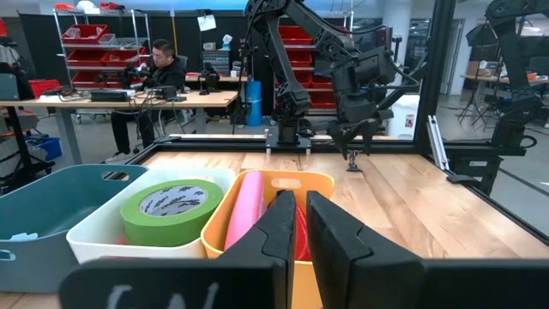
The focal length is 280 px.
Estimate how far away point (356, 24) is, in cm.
403.4
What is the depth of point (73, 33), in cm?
380.5
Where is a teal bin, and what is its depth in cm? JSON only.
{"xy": [45, 207], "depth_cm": 40.6}
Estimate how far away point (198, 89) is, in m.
2.71
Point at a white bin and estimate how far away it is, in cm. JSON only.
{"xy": [94, 236], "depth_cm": 30.2}
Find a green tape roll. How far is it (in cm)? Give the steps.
Location: (166, 213)
Endpoints: (123, 225), (218, 203)
Size in the image = √((218 - 123)² + (225 - 203)²) = 98 px
Real size ≈ 10.6 cm
Distance from the camera = focal length × real size / size in the image = 280 × 10.6 / 98 = 30.3 cm
